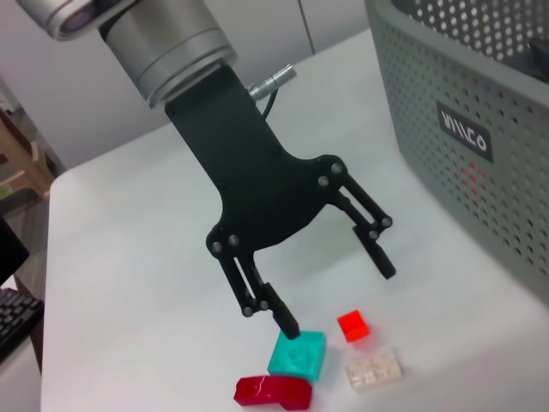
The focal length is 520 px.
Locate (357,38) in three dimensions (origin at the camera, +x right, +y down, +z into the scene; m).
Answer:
(0.104, -0.229, 0.703)

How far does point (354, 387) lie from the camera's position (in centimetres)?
31.6

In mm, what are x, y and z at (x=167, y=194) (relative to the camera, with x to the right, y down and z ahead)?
(-120, -15, 558)

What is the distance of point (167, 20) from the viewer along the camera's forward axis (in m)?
0.259

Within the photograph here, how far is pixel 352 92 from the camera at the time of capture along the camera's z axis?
1.945ft

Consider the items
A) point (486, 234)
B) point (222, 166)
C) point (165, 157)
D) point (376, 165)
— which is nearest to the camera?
point (222, 166)

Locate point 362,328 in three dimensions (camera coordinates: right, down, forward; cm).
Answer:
(5.3, 7.6, 33.3)

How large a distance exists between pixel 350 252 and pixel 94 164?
40.8cm

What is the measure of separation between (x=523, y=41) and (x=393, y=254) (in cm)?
24.9

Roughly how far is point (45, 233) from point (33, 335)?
137.0 centimetres

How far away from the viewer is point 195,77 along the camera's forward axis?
10.72 inches

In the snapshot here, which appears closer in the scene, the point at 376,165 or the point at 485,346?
the point at 485,346

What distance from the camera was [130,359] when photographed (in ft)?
1.297

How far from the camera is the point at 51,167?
97.20 inches

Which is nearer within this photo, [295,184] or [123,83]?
[295,184]

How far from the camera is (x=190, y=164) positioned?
1.936 feet

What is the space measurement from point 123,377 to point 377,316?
0.191m

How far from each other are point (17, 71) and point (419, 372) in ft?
1.953

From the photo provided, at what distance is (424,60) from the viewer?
31.4 cm

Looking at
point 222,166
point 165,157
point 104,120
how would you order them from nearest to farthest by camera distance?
point 222,166 → point 165,157 → point 104,120

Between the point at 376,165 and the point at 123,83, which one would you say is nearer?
the point at 376,165

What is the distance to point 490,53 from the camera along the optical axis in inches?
18.78

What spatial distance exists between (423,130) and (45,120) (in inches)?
20.80
